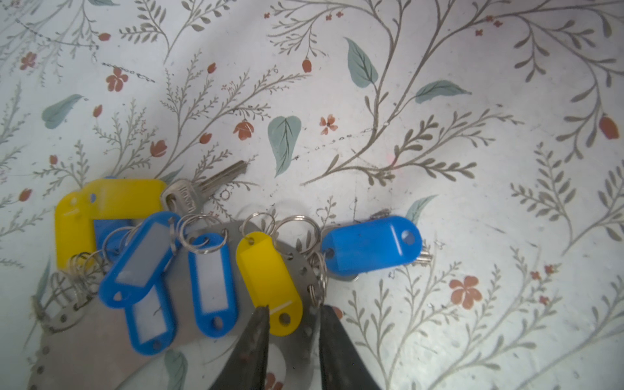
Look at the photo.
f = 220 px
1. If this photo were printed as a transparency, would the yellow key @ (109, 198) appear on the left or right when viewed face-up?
left
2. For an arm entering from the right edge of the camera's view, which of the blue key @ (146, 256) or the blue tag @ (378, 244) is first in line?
the blue tag
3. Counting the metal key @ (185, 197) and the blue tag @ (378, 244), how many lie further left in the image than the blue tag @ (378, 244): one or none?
one
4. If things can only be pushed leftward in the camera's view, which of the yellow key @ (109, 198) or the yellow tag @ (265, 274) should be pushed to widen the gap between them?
the yellow key
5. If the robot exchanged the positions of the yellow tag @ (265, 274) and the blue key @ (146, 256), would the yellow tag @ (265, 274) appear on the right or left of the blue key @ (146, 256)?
left
